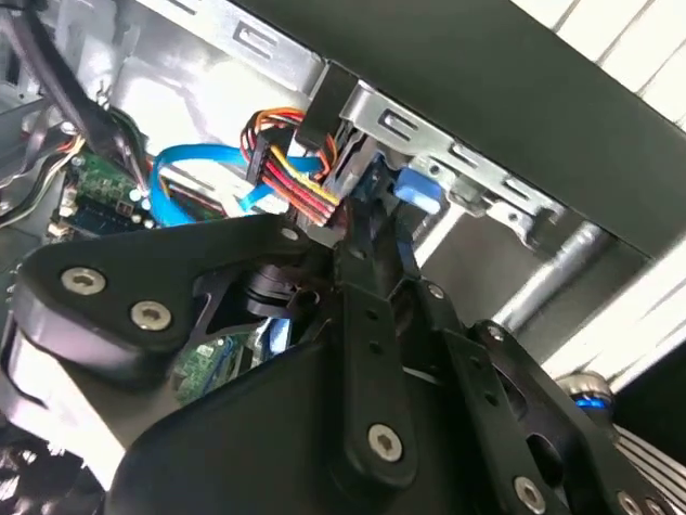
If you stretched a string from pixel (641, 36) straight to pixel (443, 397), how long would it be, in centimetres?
~30.5 centimetres
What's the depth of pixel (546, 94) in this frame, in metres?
The depth is 0.122 metres.
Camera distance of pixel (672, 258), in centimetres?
35.4 centimetres, roughly.
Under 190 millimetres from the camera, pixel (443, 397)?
Yes
